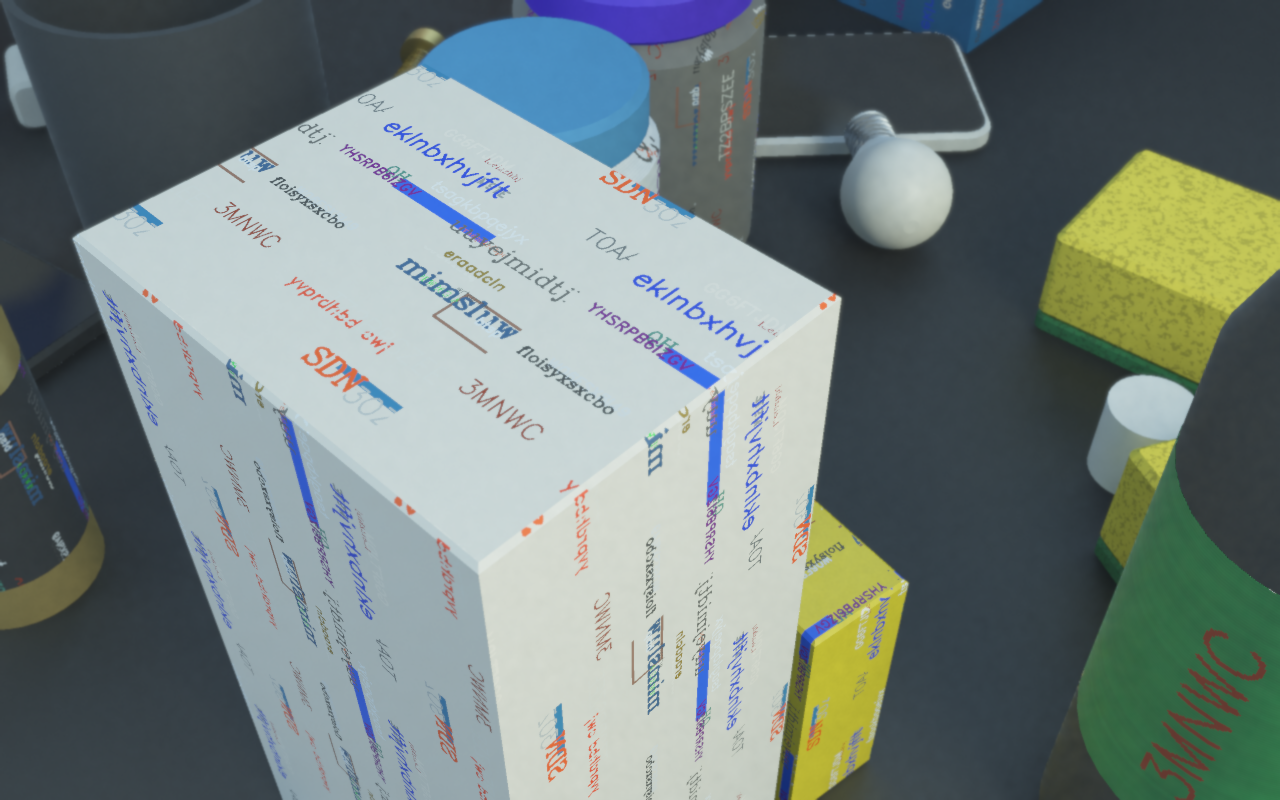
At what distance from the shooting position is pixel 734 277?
0.616 feet

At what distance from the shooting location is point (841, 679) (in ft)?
0.92

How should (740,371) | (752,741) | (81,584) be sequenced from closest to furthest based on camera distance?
(740,371) → (752,741) → (81,584)

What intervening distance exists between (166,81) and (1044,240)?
11.35 inches

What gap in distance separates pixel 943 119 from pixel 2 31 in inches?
15.27

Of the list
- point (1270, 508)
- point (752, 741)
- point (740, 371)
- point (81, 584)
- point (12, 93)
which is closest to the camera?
point (740, 371)

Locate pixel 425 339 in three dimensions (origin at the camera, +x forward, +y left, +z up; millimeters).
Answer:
(179, 28, 8)

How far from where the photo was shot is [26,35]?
39.8 centimetres

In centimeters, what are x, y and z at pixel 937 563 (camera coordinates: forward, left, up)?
(36.3, -8.0, -4.4)

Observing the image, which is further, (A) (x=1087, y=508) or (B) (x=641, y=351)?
(A) (x=1087, y=508)

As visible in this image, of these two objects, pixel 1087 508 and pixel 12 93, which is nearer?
pixel 1087 508

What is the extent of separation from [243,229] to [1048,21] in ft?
1.50

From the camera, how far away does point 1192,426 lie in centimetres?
22.5

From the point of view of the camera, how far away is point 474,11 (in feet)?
1.89

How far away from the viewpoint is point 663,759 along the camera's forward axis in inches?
8.79

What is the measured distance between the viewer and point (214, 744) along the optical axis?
325mm

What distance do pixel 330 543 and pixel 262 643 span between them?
69 mm

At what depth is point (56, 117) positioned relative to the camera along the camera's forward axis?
417 mm

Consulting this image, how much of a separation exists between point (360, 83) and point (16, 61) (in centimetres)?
12.7

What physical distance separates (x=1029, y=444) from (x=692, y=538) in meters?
0.23

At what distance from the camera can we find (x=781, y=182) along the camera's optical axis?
0.49m

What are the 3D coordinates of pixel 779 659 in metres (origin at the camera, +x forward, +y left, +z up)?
(0.241, -0.025, -0.046)
